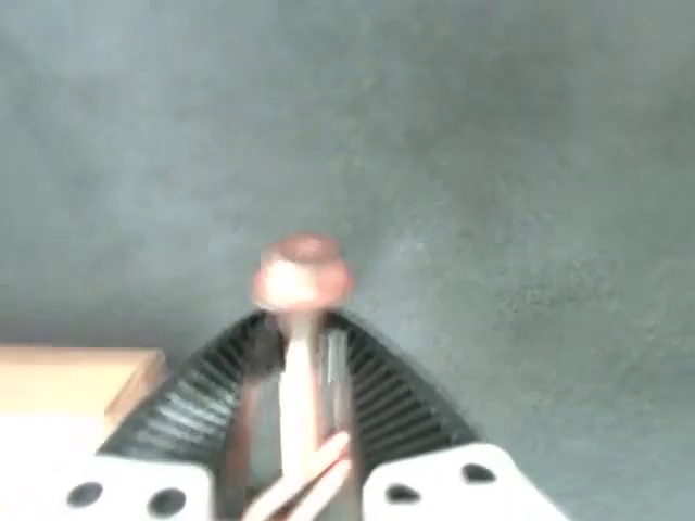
Which one's nearer, the spot at (253, 323) or the spot at (67, 81)?

Going with the spot at (253, 323).

In the actual world, the spot at (408, 106) is how far from the copper bolt at (302, 274)?

Just about 7.9 cm.

Tell me the distance between the camera and the copper bolt at (302, 274).

Roughly 11.7 cm from the viewpoint.

Pick the nearer of the spot at (247, 18) and the spot at (210, 444).

The spot at (210, 444) is the nearer one.

Find the depth of the spot at (408, 106).

It's 16.5 cm away.

What's the depth to the spot at (404, 73)?

Around 16.1 cm.

What depth would a depth sensor at the camera report for the spot at (293, 121)?

I'd estimate 16.9 cm.

